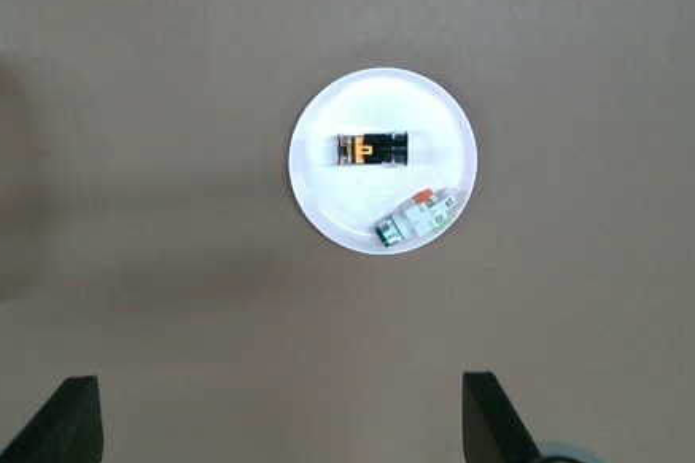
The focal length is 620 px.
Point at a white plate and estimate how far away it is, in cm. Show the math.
Position in the image: (344, 199)
Edges: (288, 161), (476, 161)
Size in pixels = 476 - 288 = 188 px
True size: about 18.6 cm
Depth = focal length * true size / size in pixels = 620 * 18.6 / 188 = 61.3 cm
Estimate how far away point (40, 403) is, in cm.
66.2
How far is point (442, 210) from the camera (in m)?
0.595
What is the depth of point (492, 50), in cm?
60.9
